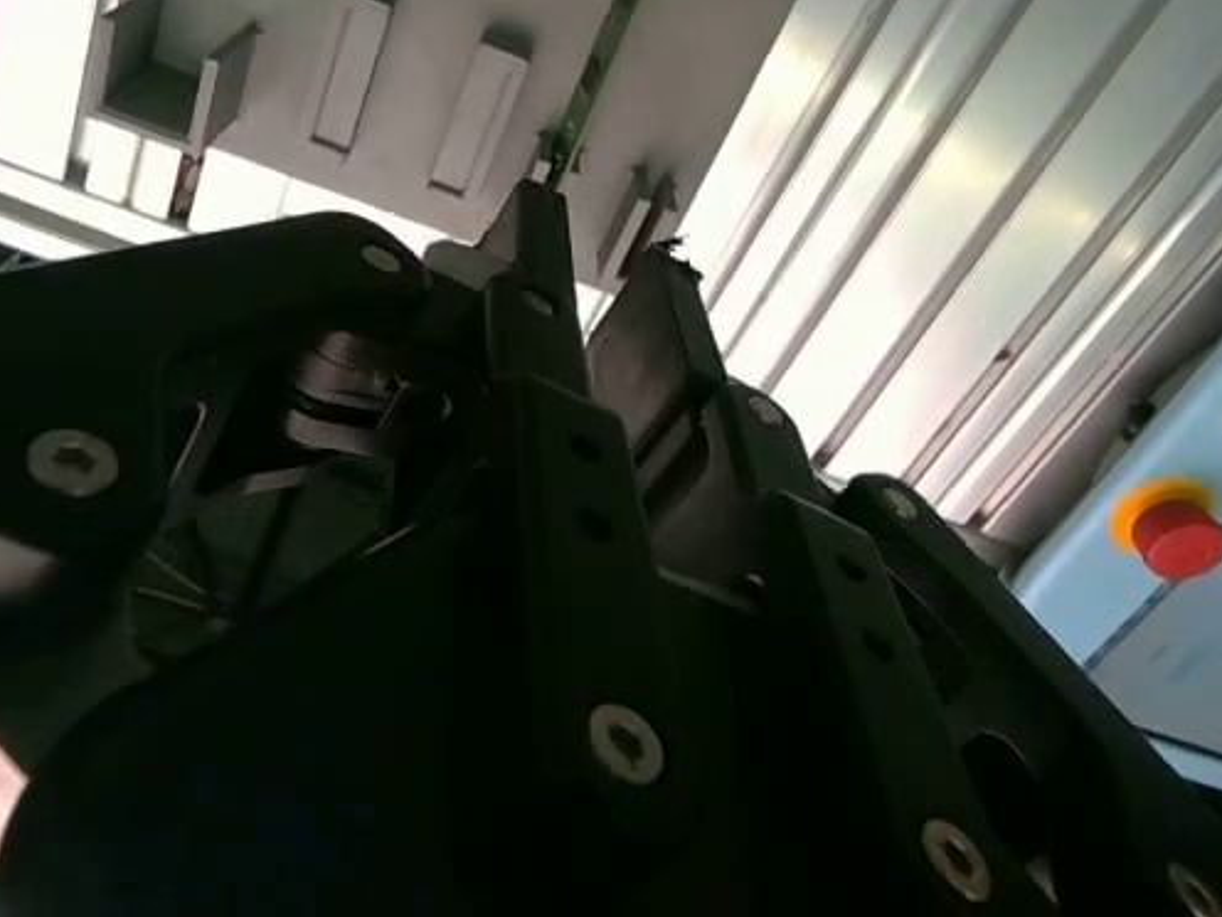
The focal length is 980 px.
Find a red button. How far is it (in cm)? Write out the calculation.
Position in the image: (1181, 541)
Endpoints: (1164, 504), (1199, 574)
Span in pixels = √((1199 - 1164)² + (574 - 504)²) = 78 px
Physical span ≈ 2.8 cm
Depth = focal length · physical span / span in pixels = 980 · 2.8 / 78 = 35.2 cm
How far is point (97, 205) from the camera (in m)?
0.370
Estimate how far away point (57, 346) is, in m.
0.078
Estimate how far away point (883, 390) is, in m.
0.394
